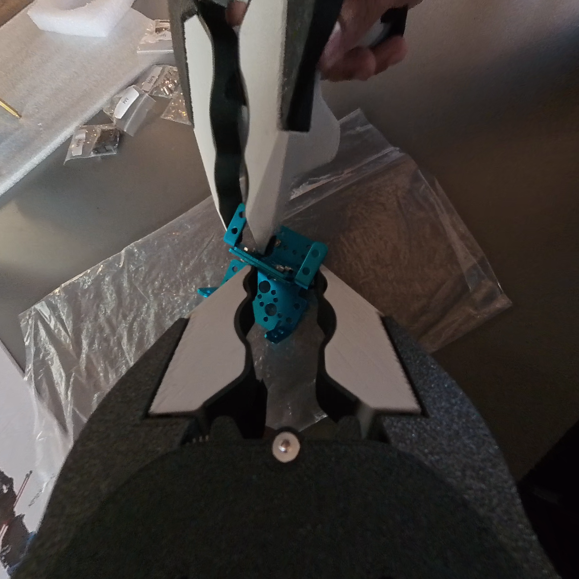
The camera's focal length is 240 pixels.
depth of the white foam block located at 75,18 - 27.1 cm
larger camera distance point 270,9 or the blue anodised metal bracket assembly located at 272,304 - the blue anodised metal bracket assembly located at 272,304
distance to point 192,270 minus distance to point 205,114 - 5.7 cm
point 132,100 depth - 22.8 cm
